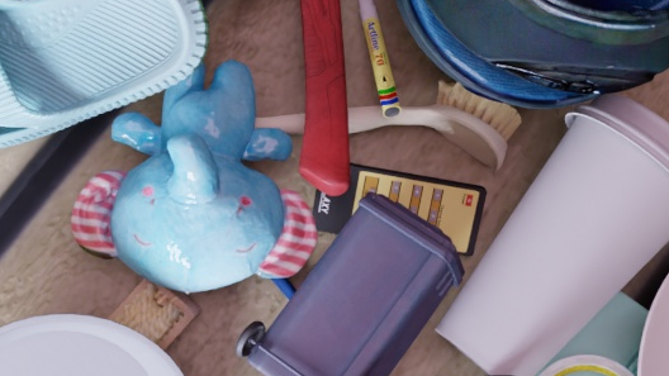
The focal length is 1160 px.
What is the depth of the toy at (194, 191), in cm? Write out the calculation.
Edges: (70, 216), (313, 216)
True span ≈ 18.0 cm
Apparent span = 313 - 70 = 243 px
Distance from the camera = focal length × true span / apparent span = 1160 × 18.0 / 243 = 85.9 cm
